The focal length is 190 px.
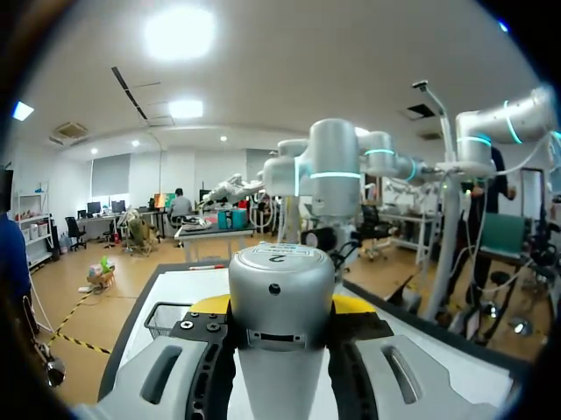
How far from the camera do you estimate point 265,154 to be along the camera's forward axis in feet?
17.279

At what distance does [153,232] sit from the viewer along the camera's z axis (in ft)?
10.187

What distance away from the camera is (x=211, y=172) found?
4.722m

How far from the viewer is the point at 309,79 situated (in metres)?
1.987

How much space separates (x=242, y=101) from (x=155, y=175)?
331.5 cm

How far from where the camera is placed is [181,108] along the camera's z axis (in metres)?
2.395

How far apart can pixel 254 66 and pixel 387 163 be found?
2.080 metres

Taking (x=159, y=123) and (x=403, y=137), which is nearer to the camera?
(x=159, y=123)

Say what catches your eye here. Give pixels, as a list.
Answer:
- probe (280, 306)

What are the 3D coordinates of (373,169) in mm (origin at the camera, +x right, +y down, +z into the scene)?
(345, -184, 647)

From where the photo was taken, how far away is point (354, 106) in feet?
8.662

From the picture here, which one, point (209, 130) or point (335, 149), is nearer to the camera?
point (335, 149)

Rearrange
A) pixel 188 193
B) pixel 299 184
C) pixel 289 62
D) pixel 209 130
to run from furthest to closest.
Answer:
pixel 188 193 > pixel 209 130 > pixel 289 62 > pixel 299 184

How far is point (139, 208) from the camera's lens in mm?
3827

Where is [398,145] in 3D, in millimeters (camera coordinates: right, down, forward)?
(3206, -2012, 4269)

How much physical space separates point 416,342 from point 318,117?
3805 millimetres

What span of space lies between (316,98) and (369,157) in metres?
2.519

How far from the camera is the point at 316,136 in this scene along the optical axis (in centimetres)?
32.4
